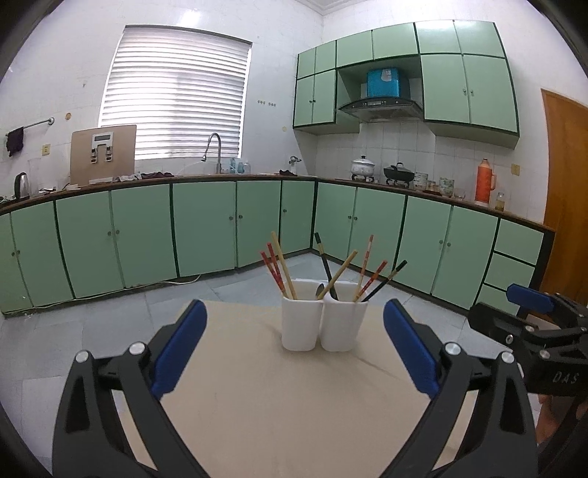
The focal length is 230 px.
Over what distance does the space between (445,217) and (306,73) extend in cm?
218.9

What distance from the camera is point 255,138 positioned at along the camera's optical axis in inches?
86.92

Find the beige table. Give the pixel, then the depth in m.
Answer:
(276,405), 0.273 m

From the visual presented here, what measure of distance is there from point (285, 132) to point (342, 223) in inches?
51.14

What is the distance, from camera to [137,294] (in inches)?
50.96

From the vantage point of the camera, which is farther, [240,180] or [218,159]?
[218,159]

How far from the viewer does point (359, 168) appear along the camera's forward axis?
6.596 ft

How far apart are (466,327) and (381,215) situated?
1.10 metres

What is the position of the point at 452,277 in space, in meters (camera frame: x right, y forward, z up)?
(1.128, 1.329, -0.258)

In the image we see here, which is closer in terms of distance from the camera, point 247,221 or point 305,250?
point 247,221

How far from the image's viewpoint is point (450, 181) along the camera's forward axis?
1320mm

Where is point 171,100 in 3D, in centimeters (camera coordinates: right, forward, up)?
(-112.7, 151.8, 128.2)

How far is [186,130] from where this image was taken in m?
1.72

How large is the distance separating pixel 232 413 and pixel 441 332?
1391mm

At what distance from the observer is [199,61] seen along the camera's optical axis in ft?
5.00

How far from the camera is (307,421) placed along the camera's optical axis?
24.6cm

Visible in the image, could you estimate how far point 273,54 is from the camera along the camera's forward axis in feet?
6.46

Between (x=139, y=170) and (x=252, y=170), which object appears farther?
(x=252, y=170)
